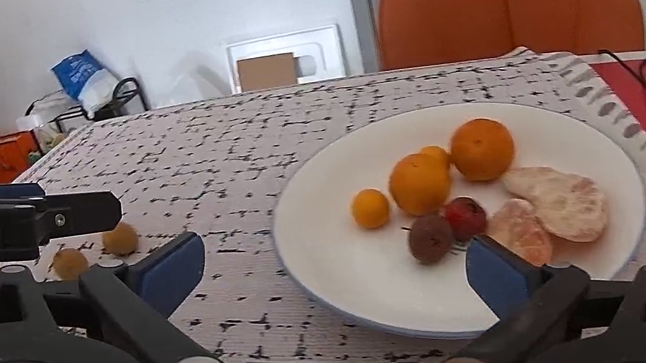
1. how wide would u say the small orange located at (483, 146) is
4.2 cm, roughly.
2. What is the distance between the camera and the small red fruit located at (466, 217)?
Somewhere near 23.7 cm.
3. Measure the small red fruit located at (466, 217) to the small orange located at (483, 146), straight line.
About 5.7 cm, straight-line.
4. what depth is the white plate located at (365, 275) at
Somewhere near 23.7 cm.
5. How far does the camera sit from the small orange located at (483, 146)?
I'd estimate 27.4 cm.
